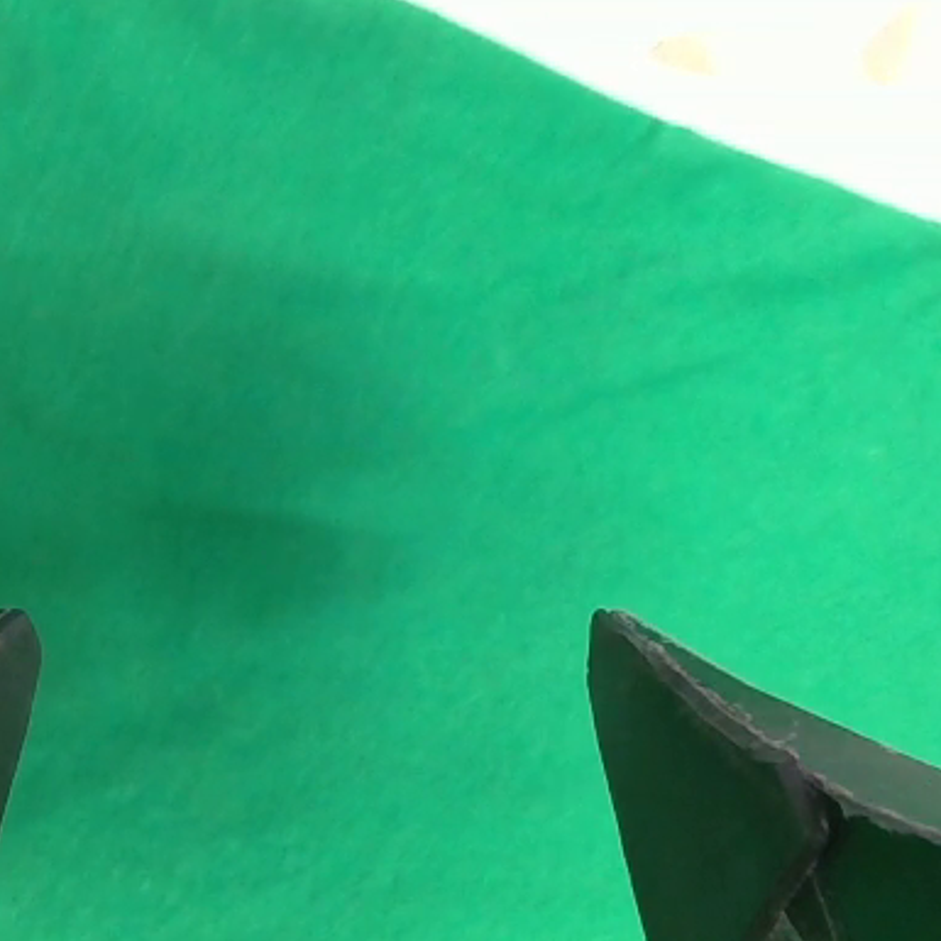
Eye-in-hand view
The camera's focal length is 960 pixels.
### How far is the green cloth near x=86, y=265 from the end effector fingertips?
Approx. 7.2 cm.

